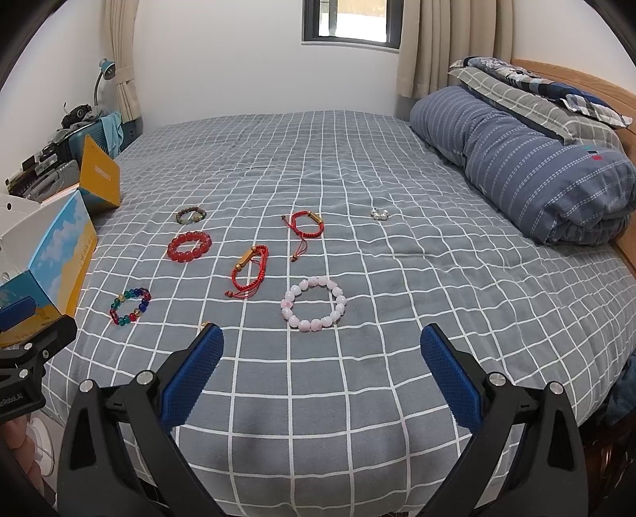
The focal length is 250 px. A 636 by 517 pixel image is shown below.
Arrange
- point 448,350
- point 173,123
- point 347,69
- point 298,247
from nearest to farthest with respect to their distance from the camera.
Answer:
point 448,350 → point 298,247 → point 347,69 → point 173,123

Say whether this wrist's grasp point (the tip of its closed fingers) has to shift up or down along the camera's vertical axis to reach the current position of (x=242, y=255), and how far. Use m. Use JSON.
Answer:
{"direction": "up", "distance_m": 0.041}

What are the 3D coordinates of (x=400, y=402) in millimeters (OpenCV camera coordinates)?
(66, 126, 181)

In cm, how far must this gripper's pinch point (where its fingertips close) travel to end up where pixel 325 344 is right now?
11.0

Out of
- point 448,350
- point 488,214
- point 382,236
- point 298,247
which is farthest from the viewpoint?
point 488,214

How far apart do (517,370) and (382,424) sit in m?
0.17

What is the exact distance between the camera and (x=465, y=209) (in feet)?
1.48

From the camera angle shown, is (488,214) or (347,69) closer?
(488,214)

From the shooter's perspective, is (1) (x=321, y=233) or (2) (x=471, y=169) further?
(2) (x=471, y=169)

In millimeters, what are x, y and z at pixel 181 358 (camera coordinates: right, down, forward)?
(-54, 38, 75)

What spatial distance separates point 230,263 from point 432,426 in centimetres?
29.3

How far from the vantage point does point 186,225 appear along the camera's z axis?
1.250ft

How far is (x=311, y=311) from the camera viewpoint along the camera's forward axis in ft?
0.85

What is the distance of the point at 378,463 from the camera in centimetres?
13.8

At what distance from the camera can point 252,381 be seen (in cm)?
19.0

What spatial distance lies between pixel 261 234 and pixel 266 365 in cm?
20.7

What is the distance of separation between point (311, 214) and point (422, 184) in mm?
331

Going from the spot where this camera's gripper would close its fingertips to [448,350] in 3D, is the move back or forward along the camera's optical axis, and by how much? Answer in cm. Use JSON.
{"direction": "back", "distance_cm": 4.4}

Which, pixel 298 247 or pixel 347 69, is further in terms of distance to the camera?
pixel 347 69

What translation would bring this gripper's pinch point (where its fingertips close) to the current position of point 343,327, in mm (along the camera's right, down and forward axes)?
(18, 34, 117)

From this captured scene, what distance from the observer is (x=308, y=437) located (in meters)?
0.16

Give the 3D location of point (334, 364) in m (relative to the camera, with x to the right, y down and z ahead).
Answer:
(0.009, 0.097, 0.213)

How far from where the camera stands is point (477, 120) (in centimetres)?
49.7

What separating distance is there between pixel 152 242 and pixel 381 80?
1.19 metres

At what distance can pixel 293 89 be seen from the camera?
980 mm

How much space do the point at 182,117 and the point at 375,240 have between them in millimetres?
1301

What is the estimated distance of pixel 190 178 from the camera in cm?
57.2
